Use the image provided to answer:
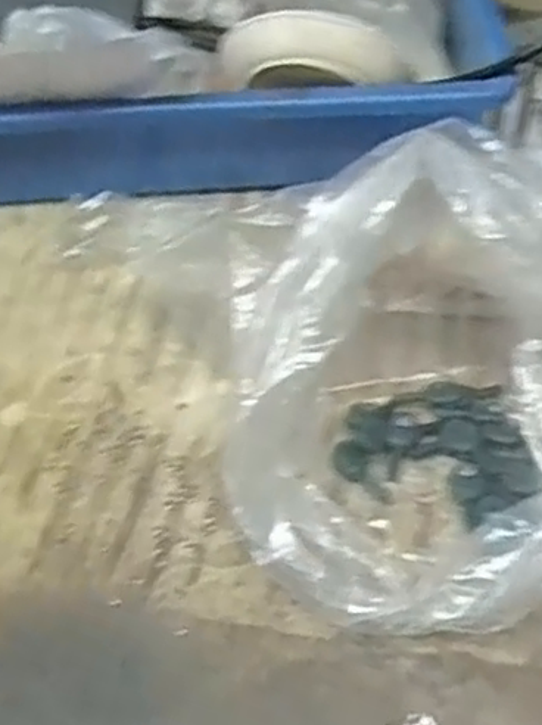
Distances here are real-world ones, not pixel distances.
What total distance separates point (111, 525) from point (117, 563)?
2.1cm

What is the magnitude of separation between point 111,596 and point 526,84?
1.488 feet

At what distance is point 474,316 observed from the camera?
543mm

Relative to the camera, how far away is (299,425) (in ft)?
1.453

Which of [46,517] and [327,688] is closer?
[327,688]

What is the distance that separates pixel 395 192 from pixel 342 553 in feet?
0.523

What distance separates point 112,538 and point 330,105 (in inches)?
10.49

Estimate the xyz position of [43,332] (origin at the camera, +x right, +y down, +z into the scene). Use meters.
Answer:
(-0.130, -0.017, 0.524)

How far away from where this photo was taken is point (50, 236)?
56.2 cm

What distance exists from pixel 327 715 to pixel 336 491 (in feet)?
0.359

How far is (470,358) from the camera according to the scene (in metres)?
0.512

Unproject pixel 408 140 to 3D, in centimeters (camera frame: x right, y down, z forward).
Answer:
(5.9, -9.6, 41.4)

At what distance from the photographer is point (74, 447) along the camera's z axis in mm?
475

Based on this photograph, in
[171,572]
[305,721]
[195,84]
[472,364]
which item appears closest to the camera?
[305,721]

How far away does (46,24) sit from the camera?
20.79 inches

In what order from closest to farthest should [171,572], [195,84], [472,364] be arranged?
[171,572] < [472,364] < [195,84]

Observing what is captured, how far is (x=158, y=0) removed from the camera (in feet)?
2.073

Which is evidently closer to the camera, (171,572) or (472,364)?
(171,572)

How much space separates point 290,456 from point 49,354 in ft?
0.516

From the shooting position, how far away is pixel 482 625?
397mm

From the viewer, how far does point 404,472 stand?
18.36 inches

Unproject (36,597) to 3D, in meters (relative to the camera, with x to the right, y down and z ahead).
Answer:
(-0.107, 0.107, 0.419)
